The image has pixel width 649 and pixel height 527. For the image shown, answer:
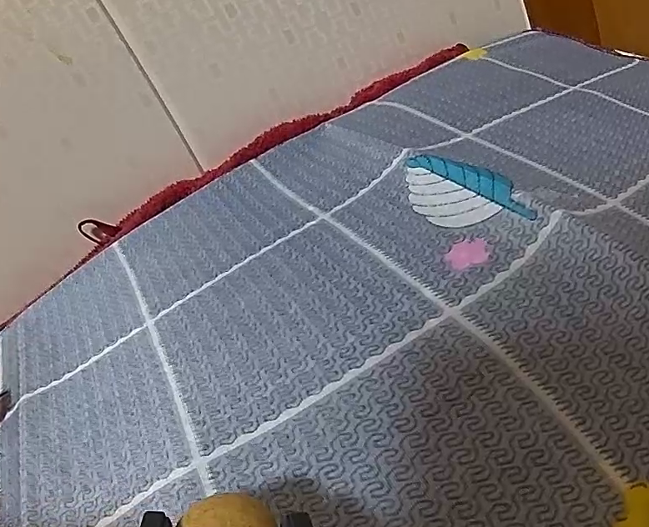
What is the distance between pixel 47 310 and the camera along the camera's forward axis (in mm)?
298

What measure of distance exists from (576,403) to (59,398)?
23.1 centimetres

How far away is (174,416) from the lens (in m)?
0.191

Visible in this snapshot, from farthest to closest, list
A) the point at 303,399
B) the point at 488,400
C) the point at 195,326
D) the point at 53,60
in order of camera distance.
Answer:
the point at 53,60 → the point at 195,326 → the point at 303,399 → the point at 488,400

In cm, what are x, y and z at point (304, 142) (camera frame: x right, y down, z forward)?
(-1.2, -8.4, 35.0)

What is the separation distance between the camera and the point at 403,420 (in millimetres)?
157

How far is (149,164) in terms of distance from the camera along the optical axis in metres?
0.357

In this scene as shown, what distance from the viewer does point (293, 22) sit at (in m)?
0.367

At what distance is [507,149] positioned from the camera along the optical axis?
0.270 m

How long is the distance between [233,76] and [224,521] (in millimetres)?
330

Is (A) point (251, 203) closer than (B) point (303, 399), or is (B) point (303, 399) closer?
(B) point (303, 399)

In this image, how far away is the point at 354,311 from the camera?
207 mm

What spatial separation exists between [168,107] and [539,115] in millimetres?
249

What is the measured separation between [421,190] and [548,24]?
0.371 meters

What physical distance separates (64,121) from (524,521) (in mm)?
348

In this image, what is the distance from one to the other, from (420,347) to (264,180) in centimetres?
18.6

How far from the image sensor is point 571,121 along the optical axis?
0.279 meters

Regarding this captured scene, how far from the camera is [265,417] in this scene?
0.176 metres

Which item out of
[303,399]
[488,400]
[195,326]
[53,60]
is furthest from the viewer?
[53,60]

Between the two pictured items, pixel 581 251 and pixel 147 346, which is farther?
pixel 147 346

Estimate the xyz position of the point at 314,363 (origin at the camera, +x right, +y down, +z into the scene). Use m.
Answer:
(-0.003, 0.038, 0.190)

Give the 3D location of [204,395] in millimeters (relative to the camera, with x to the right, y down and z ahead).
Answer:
(-47, 52, 195)
